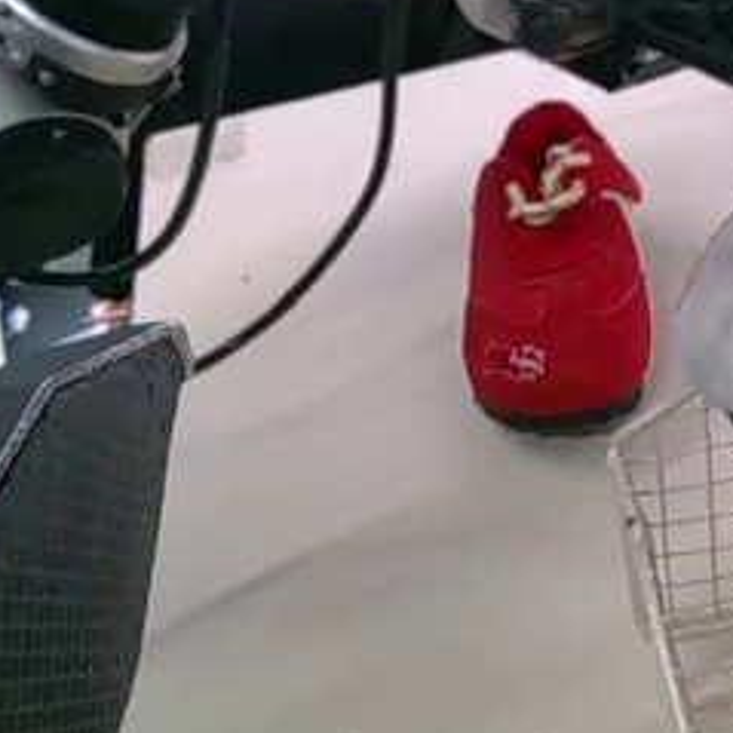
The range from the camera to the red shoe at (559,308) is 44.7 cm.
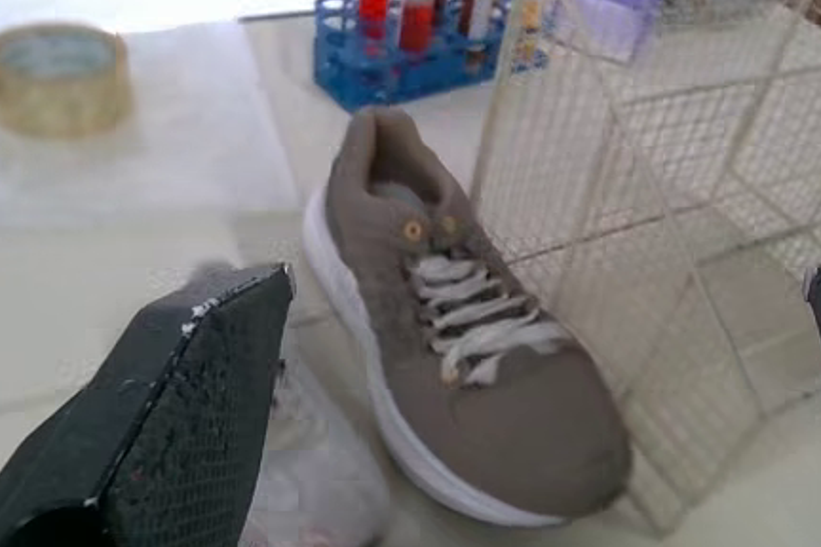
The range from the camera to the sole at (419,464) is 34.2 cm.
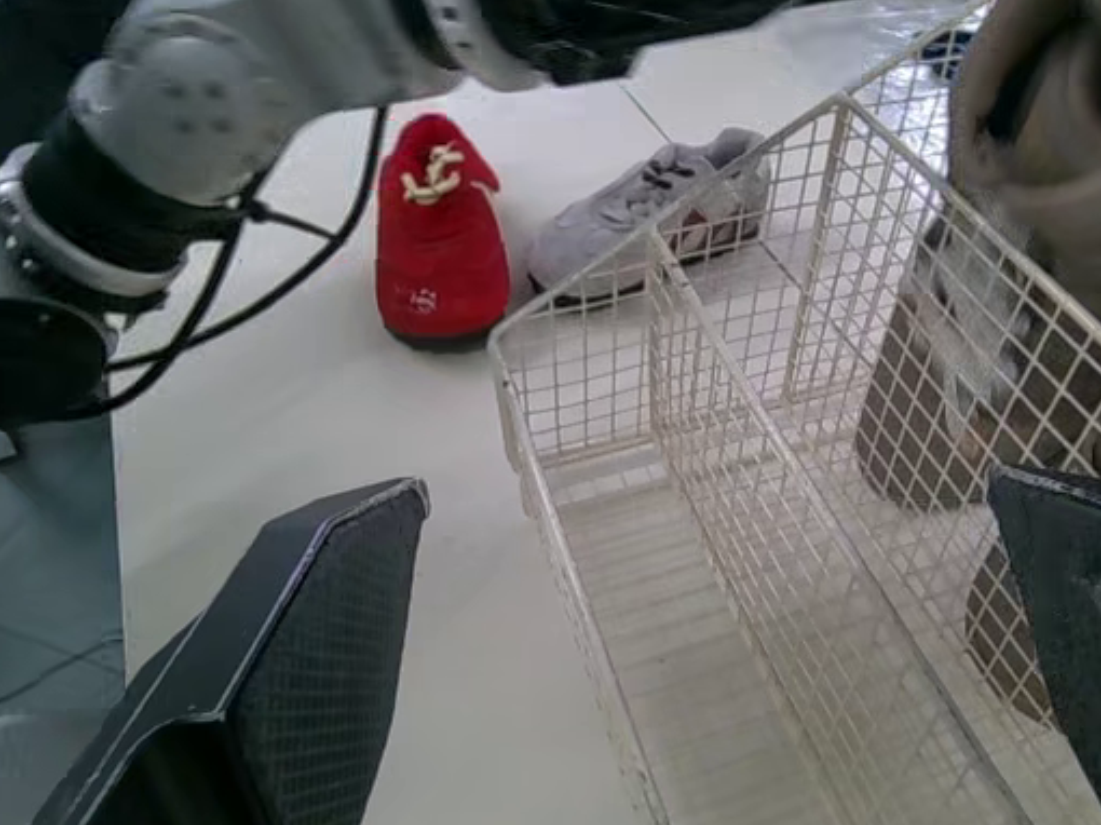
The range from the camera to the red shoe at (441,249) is 45.5 cm.
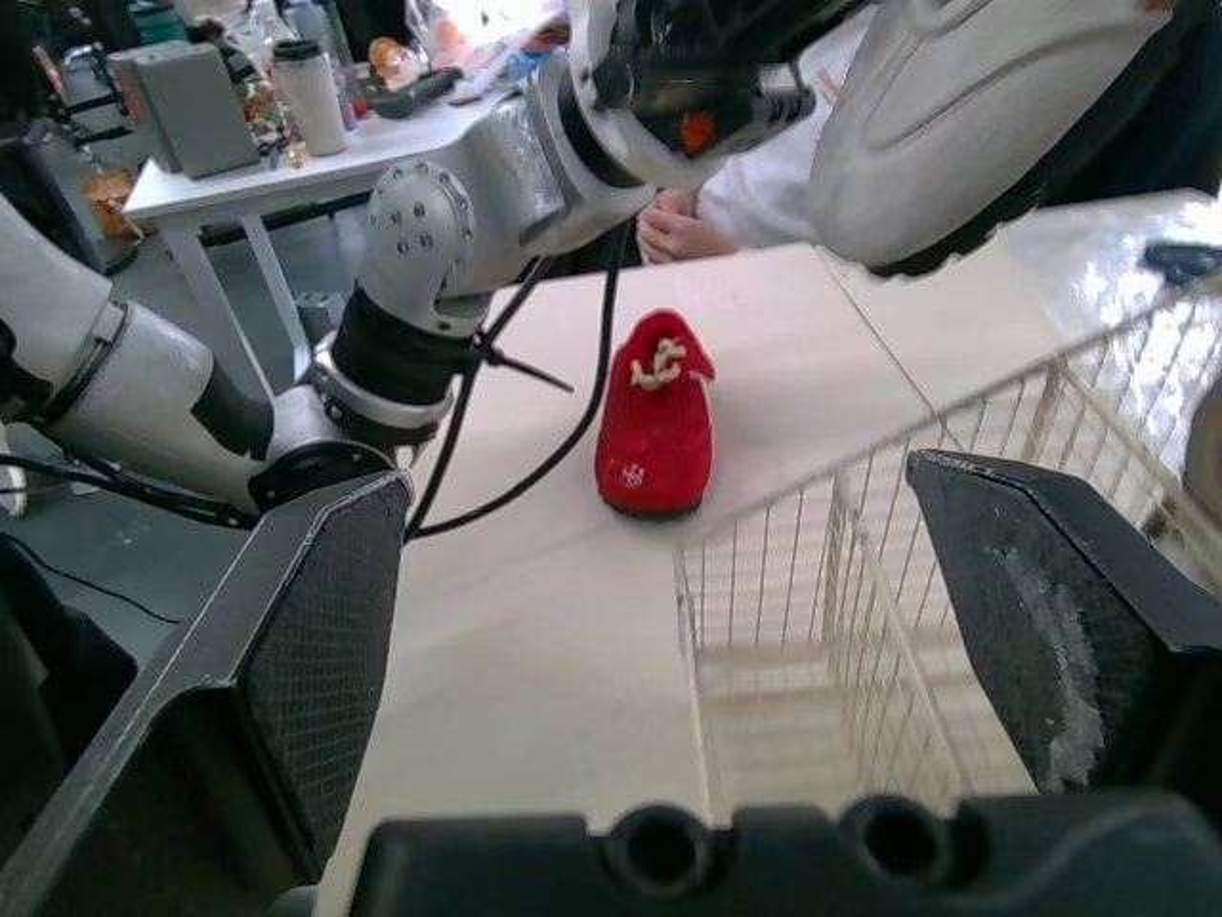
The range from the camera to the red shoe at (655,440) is 45.5 cm.
